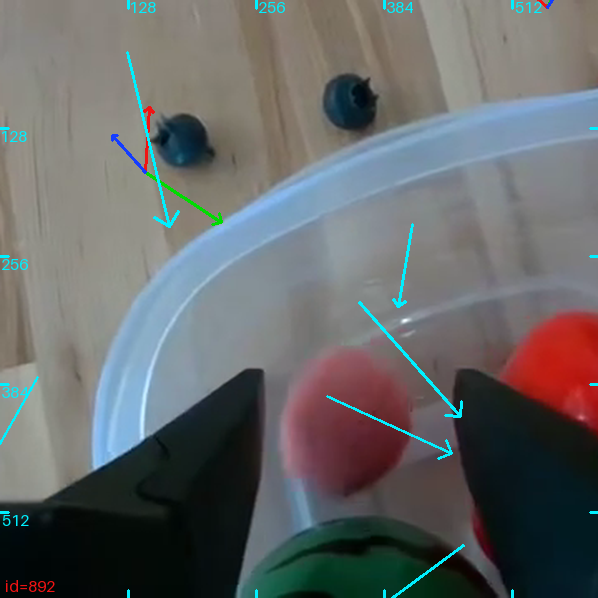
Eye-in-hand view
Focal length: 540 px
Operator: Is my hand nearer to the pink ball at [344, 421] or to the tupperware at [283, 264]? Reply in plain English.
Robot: The pink ball is nearest.
